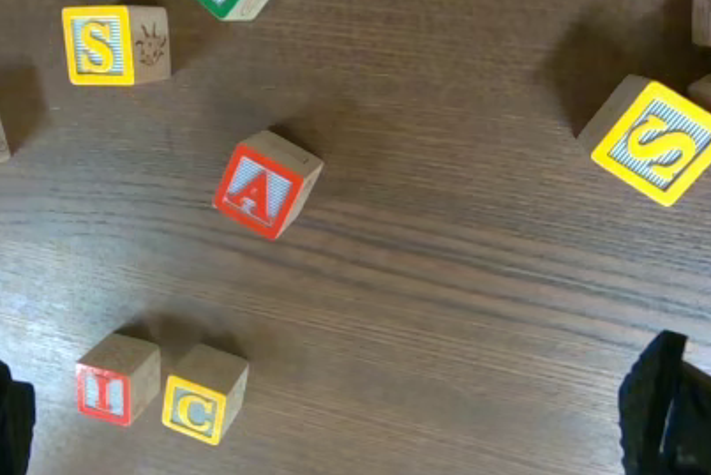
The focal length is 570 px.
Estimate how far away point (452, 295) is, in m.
0.245
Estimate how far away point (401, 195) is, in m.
0.240
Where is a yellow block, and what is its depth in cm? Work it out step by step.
Location: (666, 138)
Opposite edges: (631, 184), (693, 105)
Apparent span = sqrt((693 - 631)^2 + (184 - 105)^2) = 100 px
Physical span: about 2.9 cm
Distance from the camera = focal length * physical span / apparent span = 570 * 2.9 / 100 = 16.5 cm
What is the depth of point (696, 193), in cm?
20.8
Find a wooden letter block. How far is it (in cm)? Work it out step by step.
Location: (207, 382)
Opposite edges: (189, 434), (218, 351)
Apparent span = sqrt((218 - 189)^2 + (434 - 351)^2) = 88 px
Physical span: about 4.0 cm
Distance from the camera = focal length * physical span / apparent span = 570 * 4.0 / 88 = 25.9 cm
